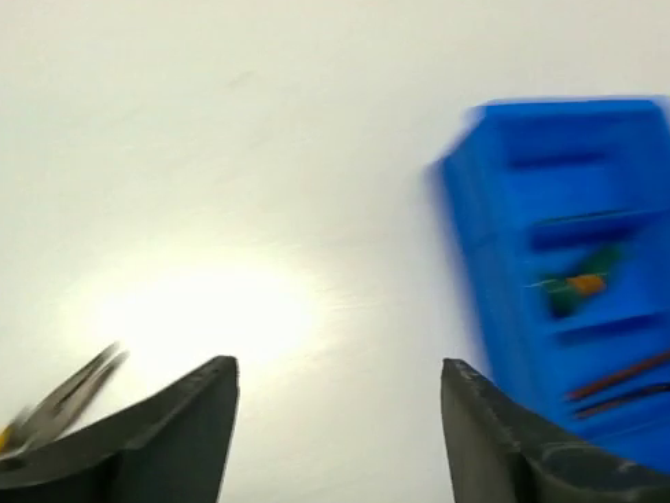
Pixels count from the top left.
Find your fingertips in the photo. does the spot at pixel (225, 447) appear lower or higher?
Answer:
Lower
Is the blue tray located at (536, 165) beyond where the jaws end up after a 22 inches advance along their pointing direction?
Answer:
Nope
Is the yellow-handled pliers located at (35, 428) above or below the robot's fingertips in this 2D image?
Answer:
Below
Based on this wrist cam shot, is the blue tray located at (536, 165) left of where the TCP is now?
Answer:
Nope
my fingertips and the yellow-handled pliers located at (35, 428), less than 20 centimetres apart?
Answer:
Nope
